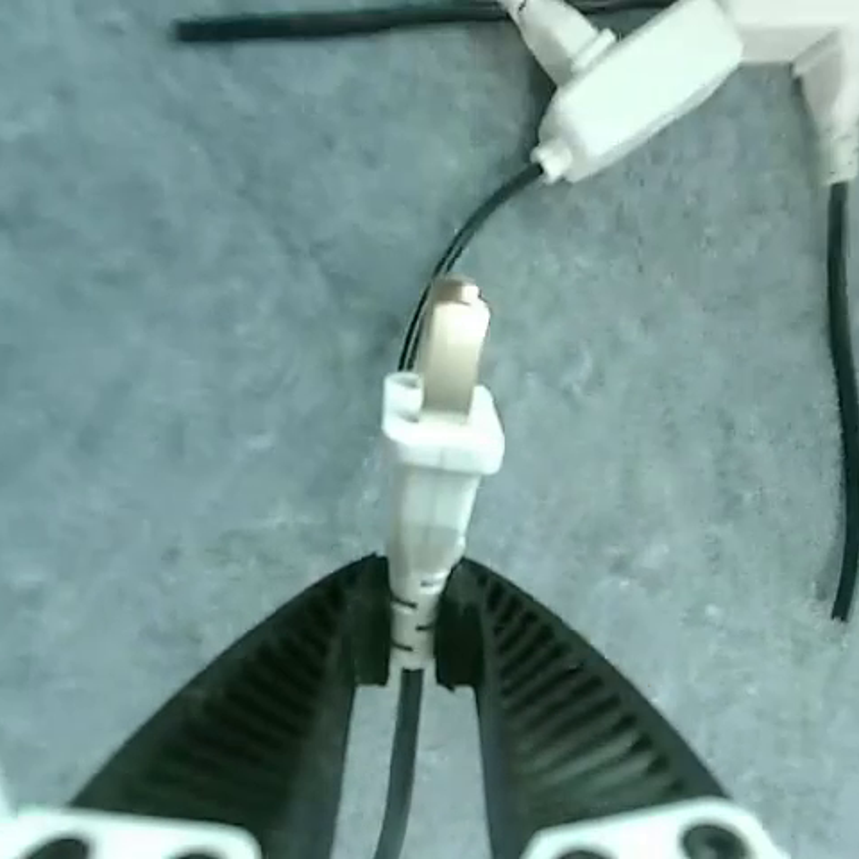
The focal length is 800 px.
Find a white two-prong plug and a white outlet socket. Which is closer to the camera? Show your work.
White two-prong plug: at (444, 450), depth ≈ 10.2 cm
White outlet socket: at (636, 81), depth ≈ 20.1 cm
Compare the depths: 10.2 < 20.1
Answer: white two-prong plug
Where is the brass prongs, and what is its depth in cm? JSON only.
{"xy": [451, 342], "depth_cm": 9.8}
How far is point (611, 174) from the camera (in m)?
0.231
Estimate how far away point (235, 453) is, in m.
0.208
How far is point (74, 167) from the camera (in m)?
0.197
